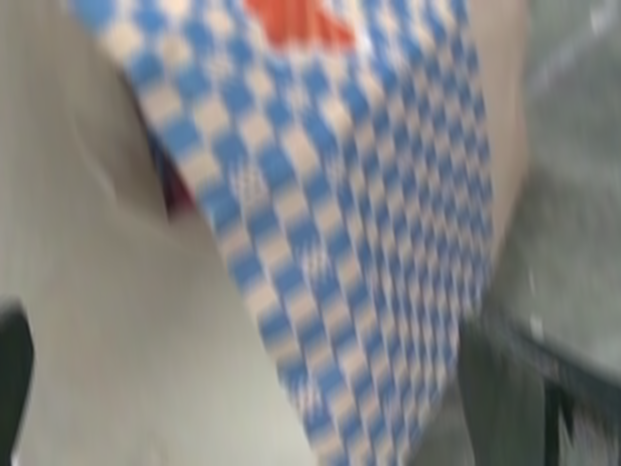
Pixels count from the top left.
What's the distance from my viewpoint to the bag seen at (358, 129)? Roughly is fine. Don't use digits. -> Twenty-eight centimetres.
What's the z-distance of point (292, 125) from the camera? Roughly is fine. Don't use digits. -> Twenty-six centimetres.
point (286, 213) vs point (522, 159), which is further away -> Point (522, 159).
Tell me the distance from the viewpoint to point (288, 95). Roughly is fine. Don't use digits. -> Twenty-six centimetres.
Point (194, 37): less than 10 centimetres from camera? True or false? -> False.
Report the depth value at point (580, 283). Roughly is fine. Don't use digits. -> Forty-six centimetres.
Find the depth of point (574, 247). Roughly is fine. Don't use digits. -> Forty-seven centimetres.
